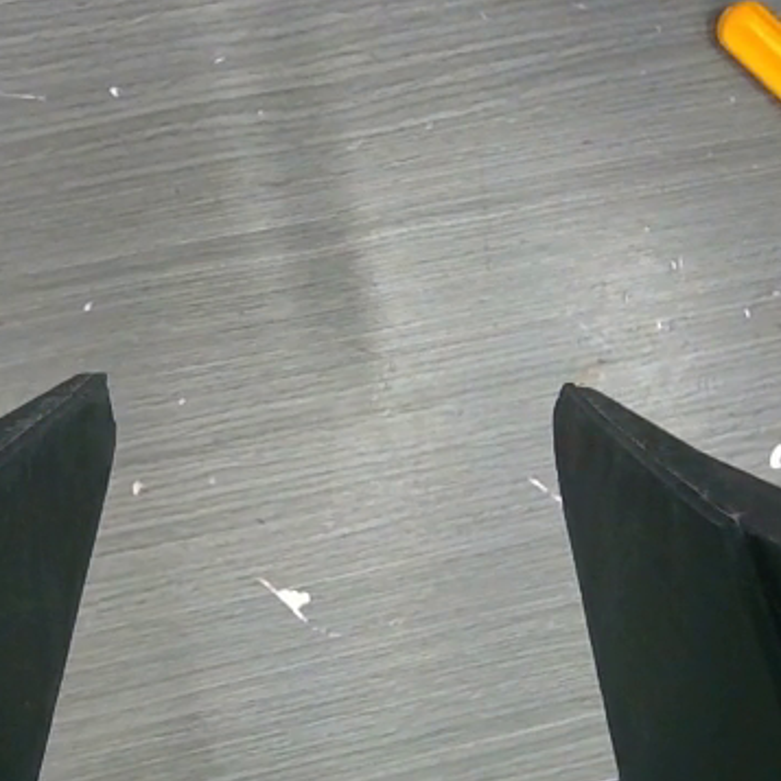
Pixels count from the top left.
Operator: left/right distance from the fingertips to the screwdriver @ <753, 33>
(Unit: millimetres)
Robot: Right: 143 mm.
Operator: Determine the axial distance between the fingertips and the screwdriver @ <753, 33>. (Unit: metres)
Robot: ~0.176 m.
